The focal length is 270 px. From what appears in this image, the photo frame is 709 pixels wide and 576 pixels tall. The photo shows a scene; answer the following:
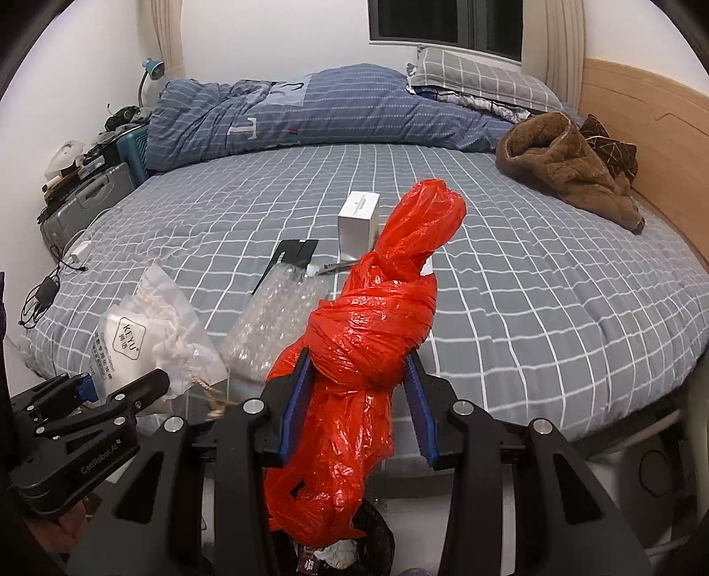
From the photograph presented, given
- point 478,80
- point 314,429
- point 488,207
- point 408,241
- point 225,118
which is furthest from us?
point 225,118

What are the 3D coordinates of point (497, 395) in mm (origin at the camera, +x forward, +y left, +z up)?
(216, -126, -98)

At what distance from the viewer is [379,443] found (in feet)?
0.321

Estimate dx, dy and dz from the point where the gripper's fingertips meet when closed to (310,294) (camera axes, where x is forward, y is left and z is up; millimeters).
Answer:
(182, 59, 31)

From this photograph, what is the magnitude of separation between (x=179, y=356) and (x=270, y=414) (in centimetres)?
12.0

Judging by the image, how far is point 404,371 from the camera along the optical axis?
0.107m

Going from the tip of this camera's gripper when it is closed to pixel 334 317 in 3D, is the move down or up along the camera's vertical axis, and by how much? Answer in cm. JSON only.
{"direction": "up", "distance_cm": 2.5}

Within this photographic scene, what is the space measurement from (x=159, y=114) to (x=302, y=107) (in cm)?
57.5

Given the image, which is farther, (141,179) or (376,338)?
(141,179)

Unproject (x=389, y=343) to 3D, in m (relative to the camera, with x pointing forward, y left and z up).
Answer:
(0.105, -0.011, -0.021)

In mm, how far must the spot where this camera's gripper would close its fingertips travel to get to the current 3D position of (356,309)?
33

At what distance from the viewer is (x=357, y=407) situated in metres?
0.099

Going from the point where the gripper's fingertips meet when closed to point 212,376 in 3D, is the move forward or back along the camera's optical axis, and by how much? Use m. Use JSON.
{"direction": "forward", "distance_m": 0.026}

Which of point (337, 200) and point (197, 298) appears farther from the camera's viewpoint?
point (337, 200)

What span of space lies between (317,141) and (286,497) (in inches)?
39.47

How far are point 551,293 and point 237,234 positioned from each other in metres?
0.484

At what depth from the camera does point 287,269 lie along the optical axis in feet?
1.137

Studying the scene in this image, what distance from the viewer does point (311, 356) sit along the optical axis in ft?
0.345

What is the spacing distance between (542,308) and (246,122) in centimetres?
104.7

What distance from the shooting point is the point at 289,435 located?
0.068 metres

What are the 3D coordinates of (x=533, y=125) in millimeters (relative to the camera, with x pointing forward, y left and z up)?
(532, -467, 445)

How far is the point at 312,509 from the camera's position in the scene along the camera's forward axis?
0.081m

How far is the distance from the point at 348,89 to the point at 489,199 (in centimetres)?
64.7

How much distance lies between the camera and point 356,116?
2.582ft

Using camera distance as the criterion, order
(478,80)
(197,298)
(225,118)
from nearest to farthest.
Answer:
(197,298) → (478,80) → (225,118)

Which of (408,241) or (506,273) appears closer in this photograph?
(408,241)

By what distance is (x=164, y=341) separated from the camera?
0.478ft
